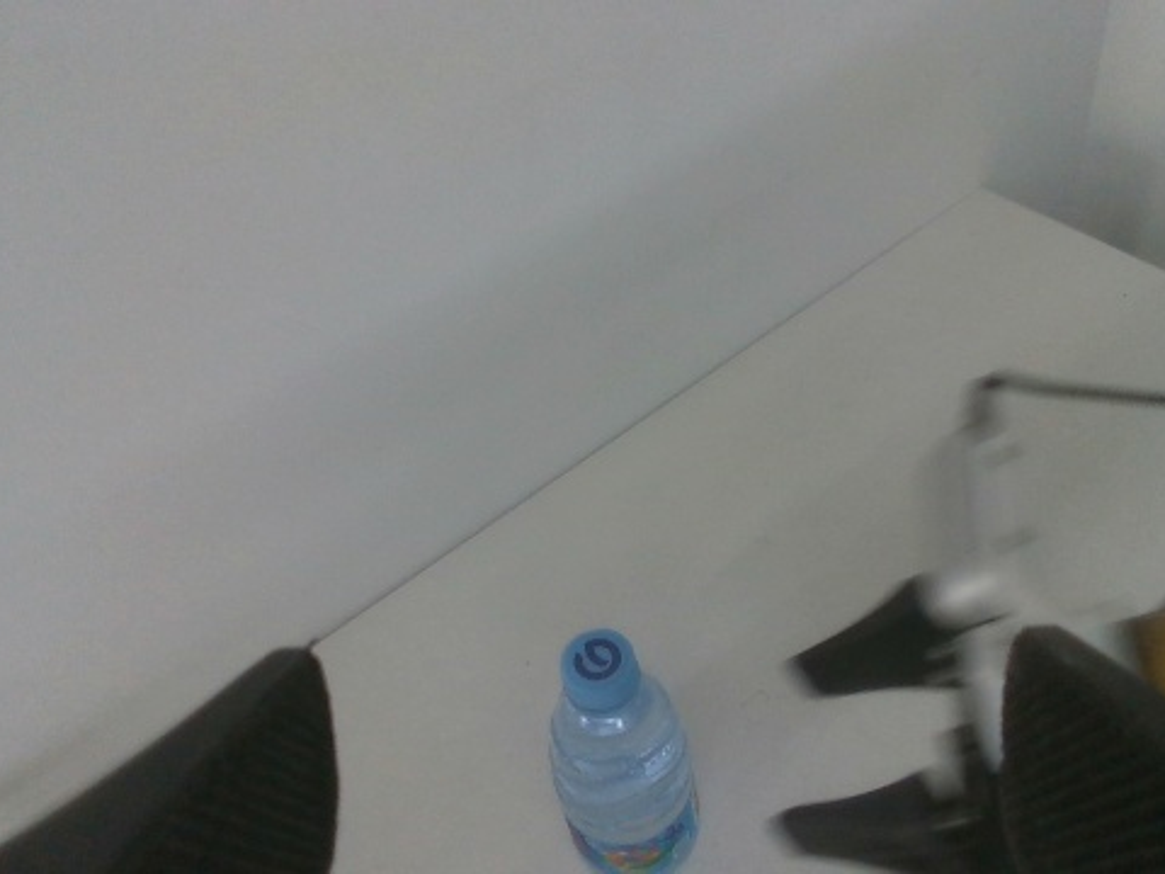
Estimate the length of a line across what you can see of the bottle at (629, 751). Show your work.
Actual size ≈ 6.2 cm
Edges: (552, 762), (687, 743)
Size in pixels = √((687 - 552)² + (762 - 743)²) = 136 px
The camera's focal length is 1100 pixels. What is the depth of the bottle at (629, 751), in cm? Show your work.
Distance from the camera = focal length · actual size / size in pixels = 1100 · 6.2 / 136 = 50.1 cm
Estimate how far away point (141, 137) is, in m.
0.446
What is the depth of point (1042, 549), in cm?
65.6
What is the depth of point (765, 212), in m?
0.740
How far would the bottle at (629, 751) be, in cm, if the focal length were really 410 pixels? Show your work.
Distance from the camera = focal length · actual size / size in pixels = 410 · 6.2 / 136 = 18.7 cm
